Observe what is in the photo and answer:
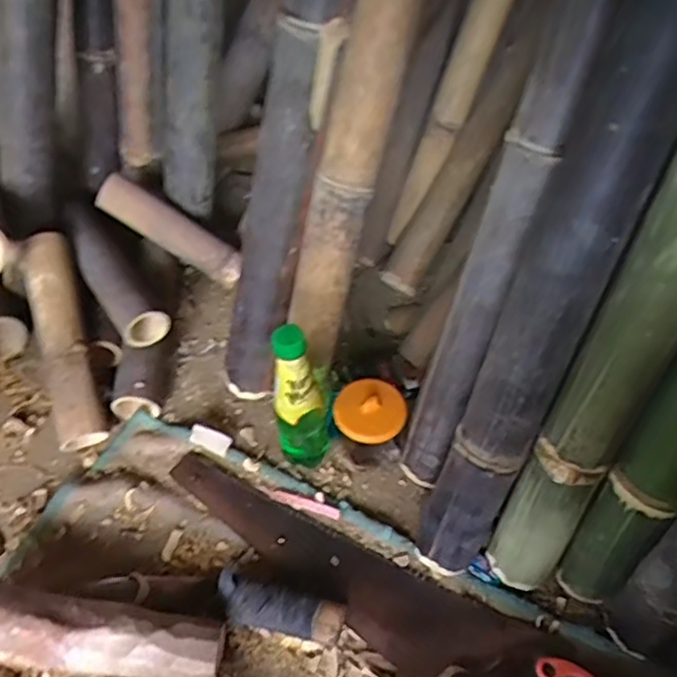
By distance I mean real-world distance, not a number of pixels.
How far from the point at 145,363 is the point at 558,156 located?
1.660 ft

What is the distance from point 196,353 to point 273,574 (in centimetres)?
31.3

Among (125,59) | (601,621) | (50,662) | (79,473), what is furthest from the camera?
(125,59)

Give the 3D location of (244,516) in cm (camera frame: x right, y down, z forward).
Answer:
(-10.4, 19.6, 70.1)

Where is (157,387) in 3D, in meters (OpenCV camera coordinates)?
(-0.218, 0.060, 0.770)

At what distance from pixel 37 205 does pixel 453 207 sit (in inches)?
21.13

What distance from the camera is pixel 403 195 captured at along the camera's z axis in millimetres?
922

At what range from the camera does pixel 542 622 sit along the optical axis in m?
0.639

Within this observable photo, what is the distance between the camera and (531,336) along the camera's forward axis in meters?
0.514

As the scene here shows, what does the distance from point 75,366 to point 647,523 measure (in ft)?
2.029

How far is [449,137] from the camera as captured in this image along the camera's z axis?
0.872m

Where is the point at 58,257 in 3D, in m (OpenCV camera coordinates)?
(-0.346, -0.100, 0.788)

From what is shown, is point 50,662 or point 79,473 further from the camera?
point 79,473

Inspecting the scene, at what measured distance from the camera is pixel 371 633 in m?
0.621

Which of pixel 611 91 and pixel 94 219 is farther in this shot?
pixel 94 219

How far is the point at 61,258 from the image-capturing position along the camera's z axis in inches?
31.16

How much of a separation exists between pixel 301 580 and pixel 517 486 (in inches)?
9.45

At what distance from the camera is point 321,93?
602mm

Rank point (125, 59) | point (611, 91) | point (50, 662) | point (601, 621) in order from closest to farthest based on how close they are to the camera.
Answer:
point (611, 91), point (50, 662), point (601, 621), point (125, 59)

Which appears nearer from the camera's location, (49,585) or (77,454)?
(49,585)

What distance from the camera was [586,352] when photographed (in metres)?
0.510

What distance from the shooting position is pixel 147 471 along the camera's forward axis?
74.6 cm

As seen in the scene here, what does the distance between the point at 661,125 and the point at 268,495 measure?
1.727 feet
